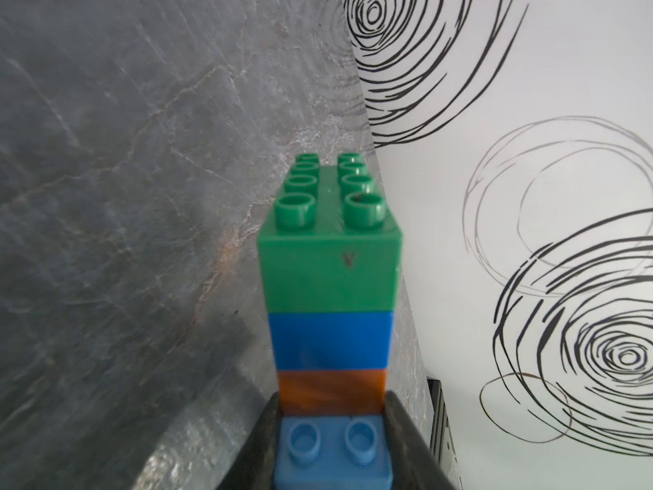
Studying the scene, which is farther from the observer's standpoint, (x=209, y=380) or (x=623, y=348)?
(x=623, y=348)

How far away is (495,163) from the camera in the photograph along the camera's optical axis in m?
0.33

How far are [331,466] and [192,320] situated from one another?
66 millimetres

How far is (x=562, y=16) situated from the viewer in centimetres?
27.2

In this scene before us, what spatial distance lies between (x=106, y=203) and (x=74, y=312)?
3.2 centimetres

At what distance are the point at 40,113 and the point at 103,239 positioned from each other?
0.115ft

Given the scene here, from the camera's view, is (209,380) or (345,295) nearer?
(345,295)

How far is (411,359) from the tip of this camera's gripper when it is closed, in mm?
281

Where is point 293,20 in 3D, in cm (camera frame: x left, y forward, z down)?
(2.4, 20.4, -15.5)

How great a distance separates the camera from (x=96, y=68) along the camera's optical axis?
9.0cm

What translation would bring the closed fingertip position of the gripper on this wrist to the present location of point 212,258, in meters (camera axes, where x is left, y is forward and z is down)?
(0.048, 0.018, -0.046)

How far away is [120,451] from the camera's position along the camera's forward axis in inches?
3.20

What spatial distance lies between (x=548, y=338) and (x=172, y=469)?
44.8cm

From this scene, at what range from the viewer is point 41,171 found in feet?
0.25

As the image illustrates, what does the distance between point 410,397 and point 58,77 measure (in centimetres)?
36.5

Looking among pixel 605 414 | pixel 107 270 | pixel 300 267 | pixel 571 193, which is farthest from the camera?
pixel 605 414

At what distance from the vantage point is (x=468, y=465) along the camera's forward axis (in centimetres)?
48.8

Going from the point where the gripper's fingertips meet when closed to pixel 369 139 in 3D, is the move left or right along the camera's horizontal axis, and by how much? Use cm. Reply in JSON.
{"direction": "right", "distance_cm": 4.7}

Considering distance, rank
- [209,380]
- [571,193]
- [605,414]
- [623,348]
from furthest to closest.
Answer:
[605,414] > [623,348] > [571,193] > [209,380]

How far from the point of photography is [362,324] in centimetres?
6.9

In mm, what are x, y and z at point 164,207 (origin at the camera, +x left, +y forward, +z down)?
(59, 101, -13)

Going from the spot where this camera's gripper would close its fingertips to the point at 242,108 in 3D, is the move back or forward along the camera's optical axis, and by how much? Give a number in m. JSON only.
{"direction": "forward", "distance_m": 0.049}

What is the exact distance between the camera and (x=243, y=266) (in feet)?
0.41

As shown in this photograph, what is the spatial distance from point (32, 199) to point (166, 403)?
0.07m

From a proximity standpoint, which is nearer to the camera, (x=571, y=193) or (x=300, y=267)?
(x=300, y=267)

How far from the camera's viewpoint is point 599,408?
36.5 cm

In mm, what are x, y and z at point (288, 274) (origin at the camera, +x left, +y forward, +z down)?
(9, 62, 6)
